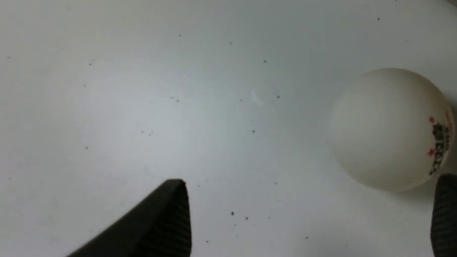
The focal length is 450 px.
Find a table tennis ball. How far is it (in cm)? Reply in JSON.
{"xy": [392, 128], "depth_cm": 13.7}
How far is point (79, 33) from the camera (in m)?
0.208
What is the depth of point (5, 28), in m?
0.214
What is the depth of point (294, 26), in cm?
19.5
